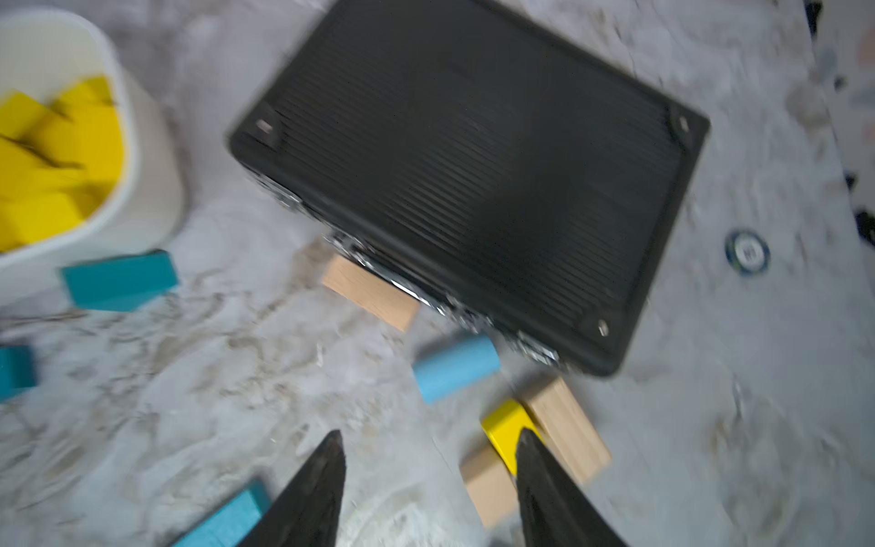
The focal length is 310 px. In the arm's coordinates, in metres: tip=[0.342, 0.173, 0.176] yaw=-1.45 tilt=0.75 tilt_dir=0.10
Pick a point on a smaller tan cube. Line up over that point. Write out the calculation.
Smaller tan cube: pixel (487, 479)
Spot straight below the gripper: (429, 404)
Gap right in the picture: about 0.039 m
Gap up in the picture: about -0.043 m
Picture right, in the arm's axes = (cos(yaw), sin(yaw)) = (cos(-1.45), sin(-1.45)) = (0.121, -0.993)
Picture up, in the arm's axes = (-sin(yaw), cos(yaw)) = (0.993, 0.121)
Move = gap right * picture right + gap up * picture up = 0.039 * (0.121, -0.993) + (-0.043) * (0.993, 0.121) = (-0.038, -0.044) m
Target = tip + move = (0.342, 0.173) + (-0.038, -0.044) = (0.304, 0.129) m
Distance to move = sqrt((-0.038)^2 + (-0.044)^2) = 0.058 m
Lined up before the move (within 0.02 m)? 0.058 >= 0.02, so no
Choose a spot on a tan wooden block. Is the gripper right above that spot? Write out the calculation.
Tan wooden block: pixel (347, 278)
Spot straight below the gripper: (429, 404)
Gap right in the picture: about -0.063 m
Gap up in the picture: about 0.083 m
Picture right, in the arm's axes = (cos(yaw), sin(yaw)) = (cos(-1.45), sin(-1.45)) = (0.121, -0.993)
Picture up, in the arm's axes = (-sin(yaw), cos(yaw)) = (0.993, 0.121)
Move = gap right * picture right + gap up * picture up = -0.063 * (0.121, -0.993) + 0.083 * (0.993, 0.121) = (0.075, 0.073) m
Target = tip + move = (0.342, 0.173) + (0.075, 0.073) = (0.417, 0.246) m
Distance to move = sqrt(0.075^2 + 0.073^2) = 0.105 m
Lined up (within 0.02 m)? 0.105 >= 0.02, so no
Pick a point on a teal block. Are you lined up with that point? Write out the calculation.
Teal block: pixel (116, 283)
Spot straight below the gripper: (429, 404)
Gap right in the picture: about -0.221 m
Gap up in the picture: about 0.073 m
Picture right, in the arm's axes = (cos(yaw), sin(yaw)) = (cos(-1.45), sin(-1.45)) = (0.121, -0.993)
Picture up, in the arm's axes = (-sin(yaw), cos(yaw)) = (0.993, 0.121)
Move = gap right * picture right + gap up * picture up = -0.221 * (0.121, -0.993) + 0.073 * (0.993, 0.121) = (0.046, 0.228) m
Target = tip + move = (0.342, 0.173) + (0.046, 0.228) = (0.388, 0.401) m
Distance to move = sqrt(0.046^2 + 0.228^2) = 0.233 m
Lined up (within 0.02 m)? 0.233 >= 0.02, so no
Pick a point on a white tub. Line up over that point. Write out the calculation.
White tub: pixel (74, 40)
Spot straight below the gripper: (429, 404)
Gap right in the picture: about -0.258 m
Gap up in the picture: about 0.231 m
Picture right, in the arm's axes = (cos(yaw), sin(yaw)) = (cos(-1.45), sin(-1.45)) = (0.121, -0.993)
Picture up, in the arm's axes = (-sin(yaw), cos(yaw)) = (0.993, 0.121)
Move = gap right * picture right + gap up * picture up = -0.258 * (0.121, -0.993) + 0.231 * (0.993, 0.121) = (0.198, 0.284) m
Target = tip + move = (0.342, 0.173) + (0.198, 0.284) = (0.540, 0.457) m
Distance to move = sqrt(0.198^2 + 0.284^2) = 0.346 m
Lined up before the move (within 0.02 m)? 0.346 >= 0.02, so no
